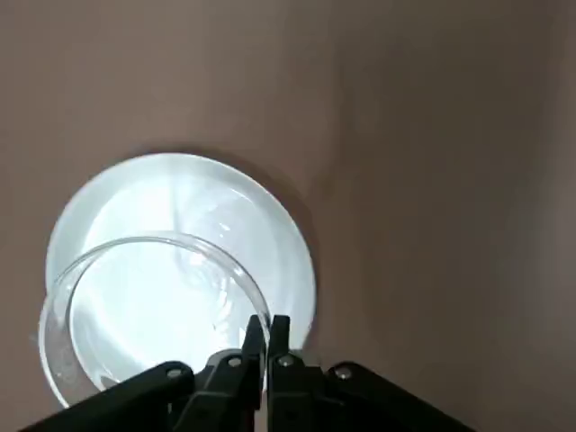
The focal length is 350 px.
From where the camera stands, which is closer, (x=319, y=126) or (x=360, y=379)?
(x=360, y=379)

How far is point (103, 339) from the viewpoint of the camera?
23.5cm

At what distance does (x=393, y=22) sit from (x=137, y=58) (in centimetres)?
16.9

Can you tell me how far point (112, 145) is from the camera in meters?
0.241

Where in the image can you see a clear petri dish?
(162, 301)

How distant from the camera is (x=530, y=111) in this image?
22.5 centimetres

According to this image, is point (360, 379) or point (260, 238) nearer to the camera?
point (360, 379)

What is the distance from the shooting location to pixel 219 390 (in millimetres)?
92

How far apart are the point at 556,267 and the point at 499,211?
5.8cm

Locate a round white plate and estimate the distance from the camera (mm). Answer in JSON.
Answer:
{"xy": [193, 198], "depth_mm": 241}

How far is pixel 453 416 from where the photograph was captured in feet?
0.858

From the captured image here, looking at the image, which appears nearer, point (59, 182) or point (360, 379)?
point (360, 379)

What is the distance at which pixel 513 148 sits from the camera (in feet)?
0.753

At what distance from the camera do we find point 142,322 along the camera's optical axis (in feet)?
0.794

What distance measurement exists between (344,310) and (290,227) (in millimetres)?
74

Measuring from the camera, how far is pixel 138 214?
0.244m

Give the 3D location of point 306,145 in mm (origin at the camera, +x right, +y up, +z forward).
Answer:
(11, 51, 235)

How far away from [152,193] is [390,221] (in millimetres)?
165

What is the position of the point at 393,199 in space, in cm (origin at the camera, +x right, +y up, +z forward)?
(7.1, 1.5, 23.9)
